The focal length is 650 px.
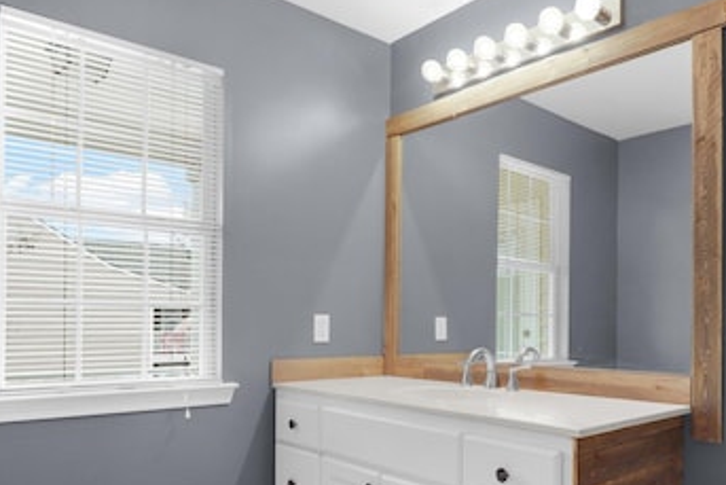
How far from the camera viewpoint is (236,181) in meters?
2.53

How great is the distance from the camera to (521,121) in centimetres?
228

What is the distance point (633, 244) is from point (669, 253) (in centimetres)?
12

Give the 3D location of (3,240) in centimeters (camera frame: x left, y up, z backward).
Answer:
(101, -1, -213)

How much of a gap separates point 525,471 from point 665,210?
854 mm

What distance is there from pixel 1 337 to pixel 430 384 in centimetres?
135

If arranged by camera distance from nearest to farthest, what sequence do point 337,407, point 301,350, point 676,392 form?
point 676,392
point 337,407
point 301,350

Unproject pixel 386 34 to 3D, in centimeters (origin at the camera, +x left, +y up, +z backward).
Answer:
(-12, 86, -291)

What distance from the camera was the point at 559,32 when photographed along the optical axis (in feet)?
6.85

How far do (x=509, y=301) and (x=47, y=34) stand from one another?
5.45 ft

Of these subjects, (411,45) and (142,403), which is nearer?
(142,403)

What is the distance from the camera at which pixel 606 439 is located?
1407mm

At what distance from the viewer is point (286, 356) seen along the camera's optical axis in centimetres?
256

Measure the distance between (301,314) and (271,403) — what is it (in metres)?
0.36

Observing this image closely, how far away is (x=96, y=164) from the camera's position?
2310mm

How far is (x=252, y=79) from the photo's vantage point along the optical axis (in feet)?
8.62

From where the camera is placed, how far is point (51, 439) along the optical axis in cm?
213

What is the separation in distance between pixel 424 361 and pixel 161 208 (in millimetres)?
1099

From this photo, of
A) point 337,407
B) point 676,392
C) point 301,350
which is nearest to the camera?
point 676,392

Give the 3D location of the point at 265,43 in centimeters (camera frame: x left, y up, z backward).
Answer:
(34, 73, -267)

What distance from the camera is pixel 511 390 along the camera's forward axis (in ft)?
6.97

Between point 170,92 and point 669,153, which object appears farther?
point 170,92

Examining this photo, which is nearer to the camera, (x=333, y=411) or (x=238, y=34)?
(x=333, y=411)
